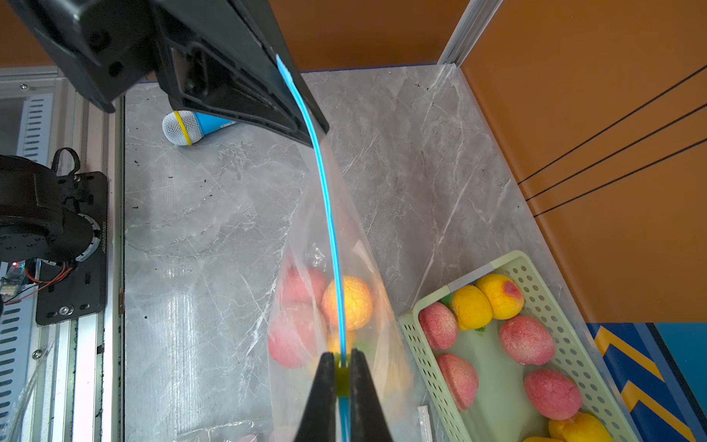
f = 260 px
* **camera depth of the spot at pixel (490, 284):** 41 centimeters
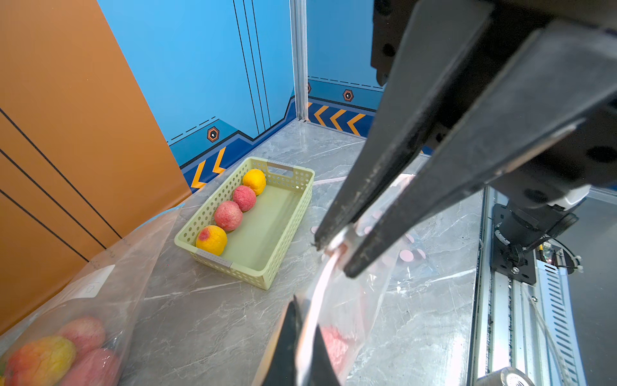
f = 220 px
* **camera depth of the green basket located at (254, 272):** 38 centimeters
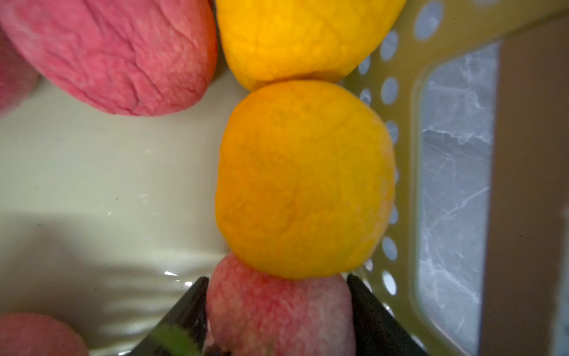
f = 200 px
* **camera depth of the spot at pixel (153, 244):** 11 centimeters
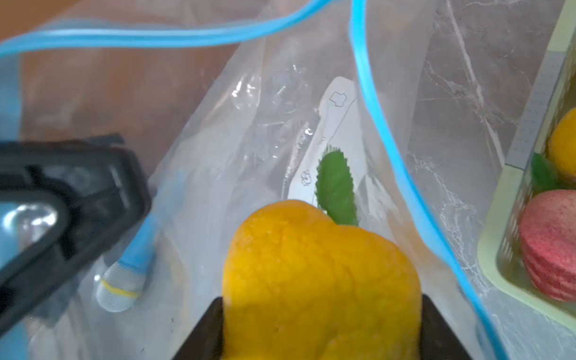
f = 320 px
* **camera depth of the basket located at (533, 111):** 18 centimeters
